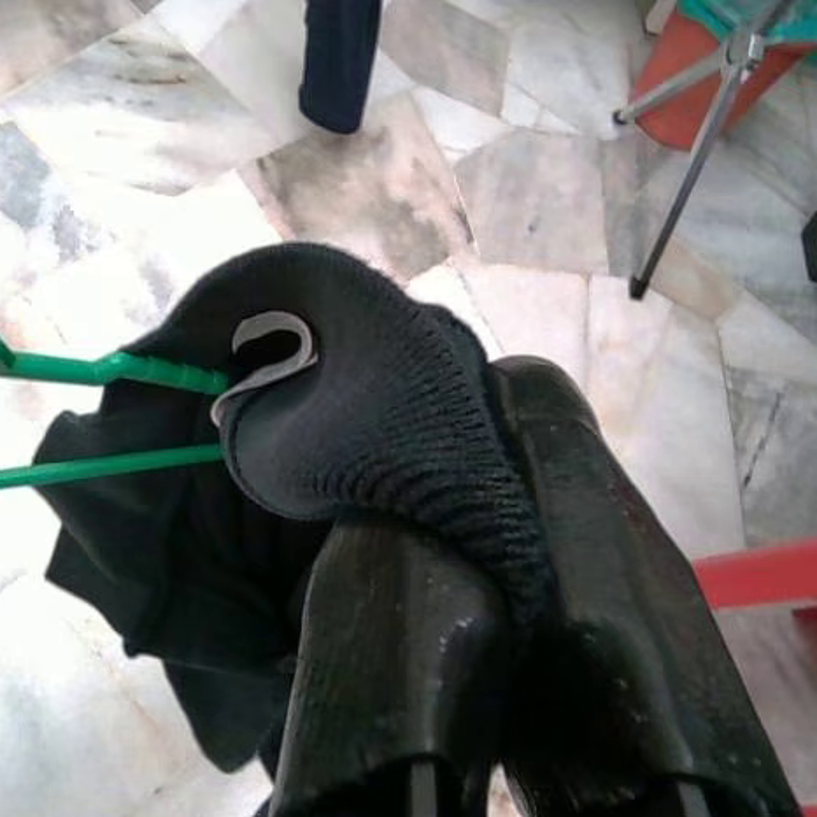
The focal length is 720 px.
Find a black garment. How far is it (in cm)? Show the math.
Location: (341, 48)
Endpoints: (306, 62), (371, 67)
Span in the image = sqrt((371 - 306)^2 + (67 - 62)^2) = 65 px
True span ≈ 9.6 cm
Distance from the camera = focal length * true span / span in the image = 720 * 9.6 / 65 = 106.3 cm
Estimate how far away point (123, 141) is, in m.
1.063
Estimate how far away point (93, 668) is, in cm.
77.4
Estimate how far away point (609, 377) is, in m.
1.087
